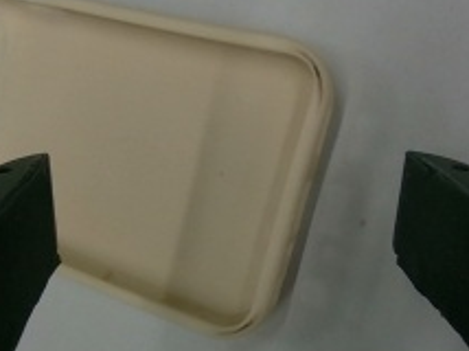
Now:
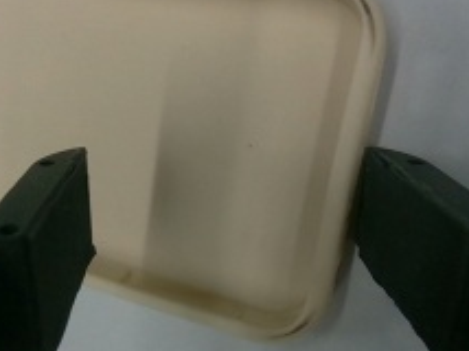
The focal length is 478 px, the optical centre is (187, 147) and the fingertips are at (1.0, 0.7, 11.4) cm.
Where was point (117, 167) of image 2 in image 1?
[107, 180]
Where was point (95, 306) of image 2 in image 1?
[78, 299]
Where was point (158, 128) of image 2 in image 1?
[144, 151]
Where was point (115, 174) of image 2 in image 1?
[104, 186]
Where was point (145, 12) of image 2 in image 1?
[145, 56]
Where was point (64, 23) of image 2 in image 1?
[79, 57]
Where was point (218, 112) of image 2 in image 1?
[194, 144]
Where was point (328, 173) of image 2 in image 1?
[279, 201]
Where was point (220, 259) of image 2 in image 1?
[186, 267]
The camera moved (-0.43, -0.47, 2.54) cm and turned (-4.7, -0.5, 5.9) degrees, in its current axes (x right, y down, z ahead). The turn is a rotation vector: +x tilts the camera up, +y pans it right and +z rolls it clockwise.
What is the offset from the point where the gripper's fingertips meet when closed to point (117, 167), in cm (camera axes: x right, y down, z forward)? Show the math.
In image 1: (107, 180)
Lens distortion: small
Corrected for the turn = (107, 180) rotated by (4.7, 0.5, -5.9) degrees = (113, 149)
Shift in y = 149 - 167 = -18 px
Pixels from centre = 149 - 147 = 2 px
Depth = (focal length * move down - pixels from centre * move ahead) / shift = (478 * (-0.47) - 2 * 2.54) / (-18) = (-224.66 - 5.08) / (-18) = -229.74 / (-18) = 12.8 cm
Right of the camera = (x - centre x) * depth / focal length = (117 - 187) * 12.8 / 478 = -1.9 cm
Down from the camera = (y - centre y) * depth / focal length = (167 - 147) * 12.8 / 478 = 0.5 cm
From the fingertips = (right, down, depth) - fingertips = (-1.9, 0.5, 12.8) - (1.0, 0.7, 11.4) = (-2.9, -0.2, 1.4) cm
Between the fingers? maybe
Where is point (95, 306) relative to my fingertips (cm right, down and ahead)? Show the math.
In image 1: (78, 299)
Lens distortion: small
Corrected for the turn = (78, 299) rotated by (4.7, 0.5, -5.9) degrees = (99, 266)
Shift in y = 266 - 306 = -40 px
Pixels from centre = 266 - 147 = 119 px
Depth = (focal length * move down - pixels from centre * move ahead) / shift = (478 * (-0.47) - 119 * 2.54) / (-40) = (-224.66 - 302.26) / (-40) = -526.92 / (-40) = 13.2 cm
Right of the camera = (x - centre x) * depth / focal length = (95 - 187) * 13.2 / 478 = -2.5 cm
Down from the camera = (y - centre y) * depth / focal length = (306 - 147) * 13.2 / 478 = 4.4 cm
From the fingertips = (right, down, depth) - fingertips = (-2.5, 4.4, 13.2) - (1.0, 0.7, 11.4) = (-3.5, 3.7, 1.8) cm
Between the fingers? no
